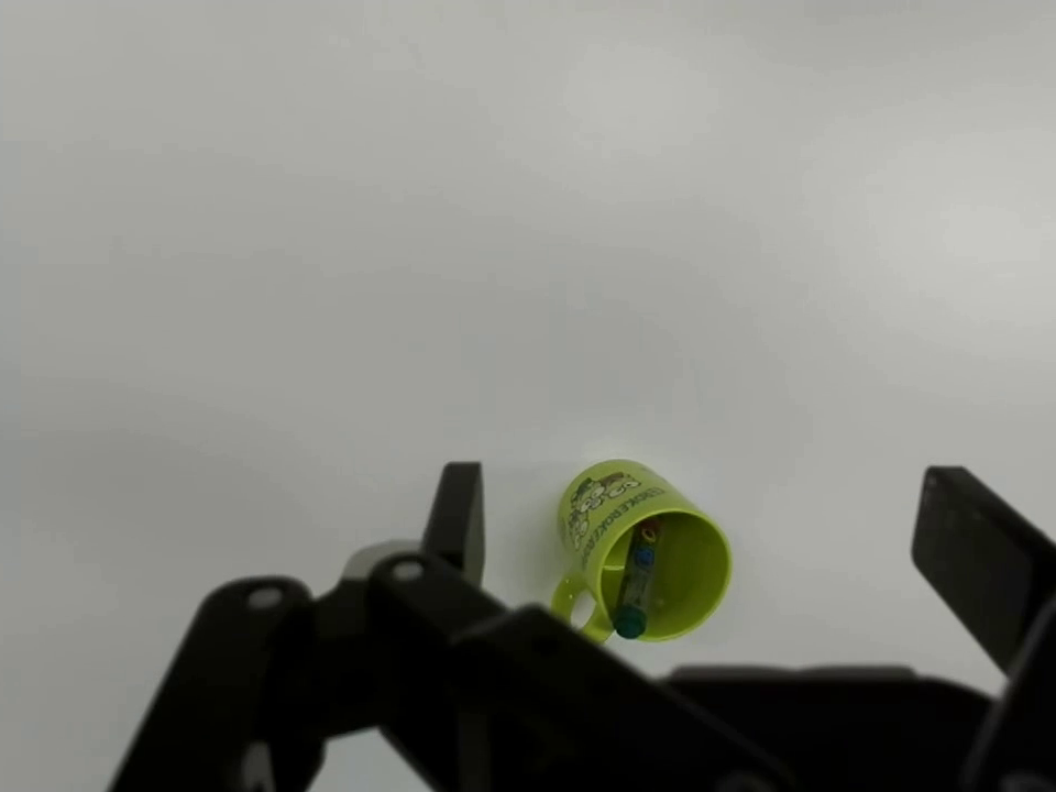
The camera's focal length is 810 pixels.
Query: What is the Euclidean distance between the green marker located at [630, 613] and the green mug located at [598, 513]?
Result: 6.5 centimeters
